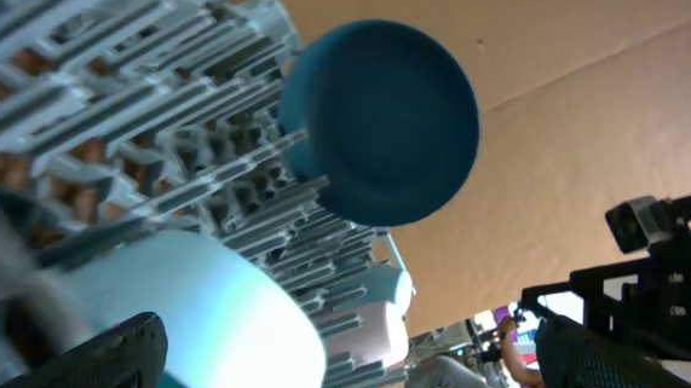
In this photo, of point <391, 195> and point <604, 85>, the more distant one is point <604, 85>.
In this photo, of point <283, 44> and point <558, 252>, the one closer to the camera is point <283, 44>.
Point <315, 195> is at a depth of 42.0 centimetres.
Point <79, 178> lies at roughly 22.7 centimetres from the camera.
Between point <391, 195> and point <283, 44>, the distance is 21.0 centimetres.
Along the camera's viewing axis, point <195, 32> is 32.8 centimetres out.
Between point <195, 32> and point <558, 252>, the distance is 75.0 centimetres.
